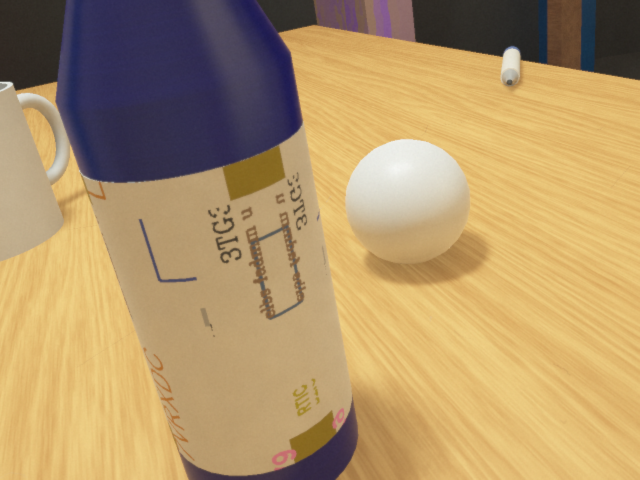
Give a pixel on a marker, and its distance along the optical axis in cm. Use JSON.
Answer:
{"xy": [510, 66], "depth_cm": 54.2}

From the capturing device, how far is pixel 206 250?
5.54 inches

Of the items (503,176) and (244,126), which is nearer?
(244,126)

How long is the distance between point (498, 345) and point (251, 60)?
14.5cm

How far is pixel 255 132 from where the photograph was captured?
0.136 m

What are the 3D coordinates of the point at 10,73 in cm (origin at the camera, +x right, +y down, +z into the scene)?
(-169.1, -91.0, 340.1)

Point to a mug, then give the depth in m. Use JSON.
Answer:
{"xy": [26, 174], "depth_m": 0.381}

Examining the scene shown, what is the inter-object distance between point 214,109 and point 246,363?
63 millimetres

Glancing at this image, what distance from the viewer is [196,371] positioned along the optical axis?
0.156 metres

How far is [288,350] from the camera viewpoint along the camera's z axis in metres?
0.159

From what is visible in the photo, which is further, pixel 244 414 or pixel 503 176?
pixel 503 176

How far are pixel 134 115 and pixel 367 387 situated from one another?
0.131m

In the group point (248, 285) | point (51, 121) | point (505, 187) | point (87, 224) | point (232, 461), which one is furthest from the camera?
point (51, 121)

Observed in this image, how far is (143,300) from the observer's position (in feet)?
0.499

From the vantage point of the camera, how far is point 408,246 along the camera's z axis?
0.872 ft

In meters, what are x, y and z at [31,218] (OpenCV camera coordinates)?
(-0.178, -0.013, 0.385)

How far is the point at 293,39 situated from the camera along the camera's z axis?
3.385 ft

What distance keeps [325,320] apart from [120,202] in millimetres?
62

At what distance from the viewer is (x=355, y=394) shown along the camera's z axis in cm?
21.6
